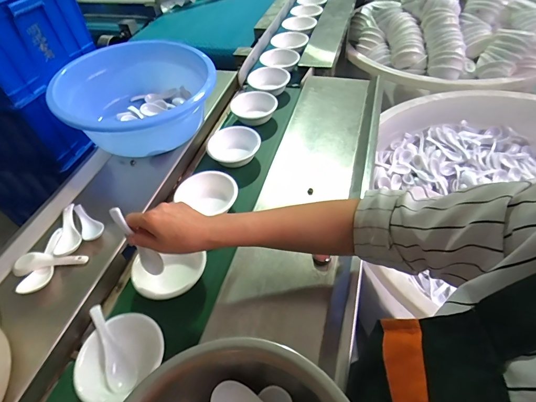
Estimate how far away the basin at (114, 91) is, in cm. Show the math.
Edges: (45, 95), (210, 94)
True size ~ 38.3 cm
Size in pixels = sqrt((210 - 45)**2 + (95 - 94)**2) = 165 px
Focal length ~ 320 px
Depth = focal length * true size / size in pixels = 320 * 38.3 / 165 = 74.3 cm
